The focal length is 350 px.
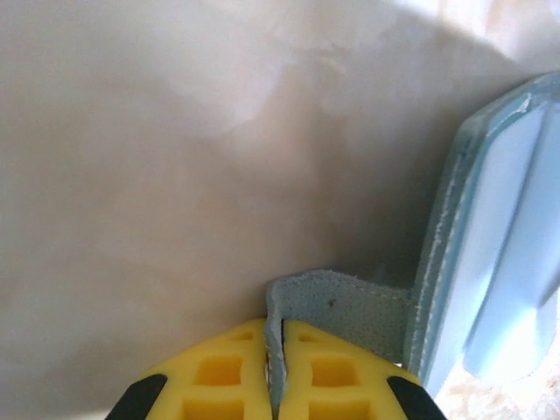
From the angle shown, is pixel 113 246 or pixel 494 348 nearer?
pixel 113 246

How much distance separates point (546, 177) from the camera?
9.4 cm

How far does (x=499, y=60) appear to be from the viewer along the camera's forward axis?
92 mm

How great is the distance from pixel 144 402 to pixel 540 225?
4.38 inches

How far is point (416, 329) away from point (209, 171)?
0.07 m

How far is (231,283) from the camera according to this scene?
8.1 centimetres

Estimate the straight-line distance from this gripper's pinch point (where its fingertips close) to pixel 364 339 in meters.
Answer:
0.02

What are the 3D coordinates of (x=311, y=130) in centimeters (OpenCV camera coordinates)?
(0.8, -1.8, 7.5)

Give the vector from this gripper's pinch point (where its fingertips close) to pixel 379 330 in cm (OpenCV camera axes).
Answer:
(2.8, -0.2, 0.0)

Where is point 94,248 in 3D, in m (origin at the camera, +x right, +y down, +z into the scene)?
(-0.033, 0.007, 0.064)

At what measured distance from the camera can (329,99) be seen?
2.89 inches

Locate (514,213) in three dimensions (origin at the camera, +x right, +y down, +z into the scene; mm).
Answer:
(69, 0, 98)

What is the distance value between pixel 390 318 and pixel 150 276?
0.06 m

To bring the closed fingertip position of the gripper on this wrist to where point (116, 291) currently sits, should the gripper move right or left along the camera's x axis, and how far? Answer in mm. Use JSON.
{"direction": "left", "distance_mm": 33}

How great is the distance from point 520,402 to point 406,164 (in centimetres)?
24.4

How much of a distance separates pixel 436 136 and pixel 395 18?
1.35 inches

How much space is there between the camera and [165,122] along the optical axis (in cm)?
6.1

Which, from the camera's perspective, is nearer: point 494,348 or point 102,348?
point 102,348

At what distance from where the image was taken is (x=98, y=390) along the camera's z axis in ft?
0.25

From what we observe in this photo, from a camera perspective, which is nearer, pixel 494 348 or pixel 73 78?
pixel 73 78

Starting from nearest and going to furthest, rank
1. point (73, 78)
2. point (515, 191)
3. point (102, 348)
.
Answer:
1. point (73, 78)
2. point (102, 348)
3. point (515, 191)

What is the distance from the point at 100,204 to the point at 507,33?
10.7cm

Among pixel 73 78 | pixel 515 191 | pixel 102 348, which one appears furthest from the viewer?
pixel 515 191

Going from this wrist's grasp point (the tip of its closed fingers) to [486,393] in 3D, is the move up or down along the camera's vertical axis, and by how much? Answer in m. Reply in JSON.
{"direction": "down", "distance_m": 0.070}

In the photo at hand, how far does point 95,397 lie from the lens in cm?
7.7

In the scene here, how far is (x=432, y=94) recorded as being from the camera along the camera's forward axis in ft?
0.28

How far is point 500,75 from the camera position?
3.72 inches
